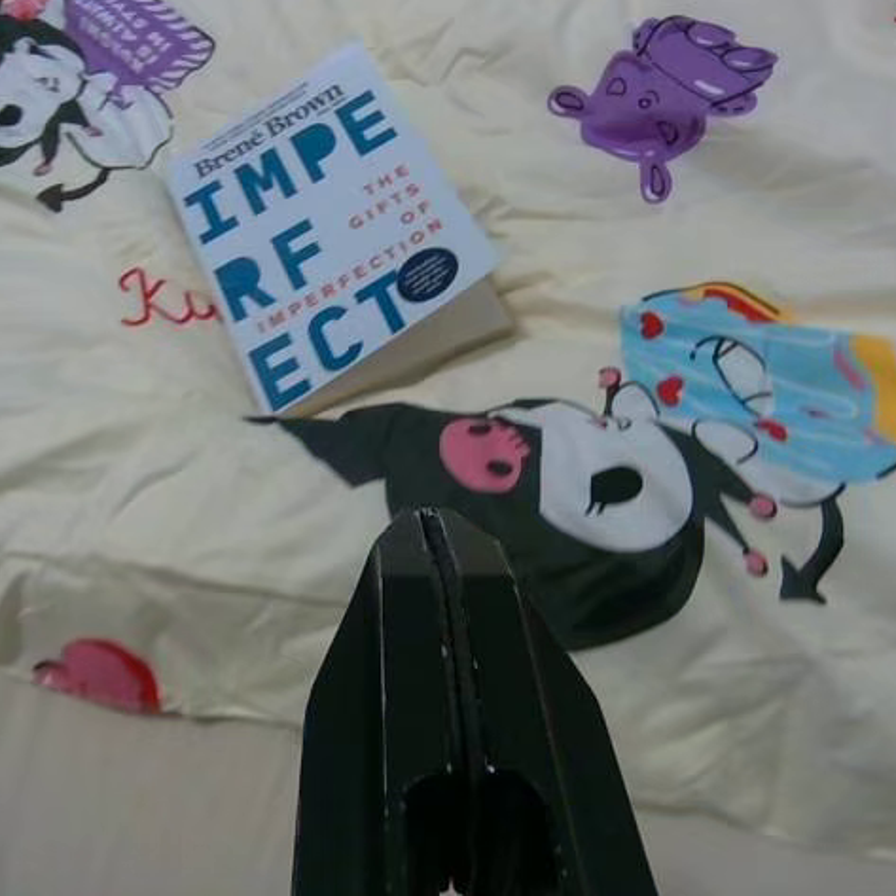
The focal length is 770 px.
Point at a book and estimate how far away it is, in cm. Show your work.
Pixel: (334, 222)
Endpoints: (214, 291), (445, 181)
Size in pixels = √((445 − 214)² + (291 − 181)²) = 256 px
True size ≈ 13.9 cm
Distance from the camera = focal length × true size / size in pixels = 770 × 13.9 / 256 = 41.8 cm
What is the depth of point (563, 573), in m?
0.315
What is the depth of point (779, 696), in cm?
30.2
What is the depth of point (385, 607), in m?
0.081
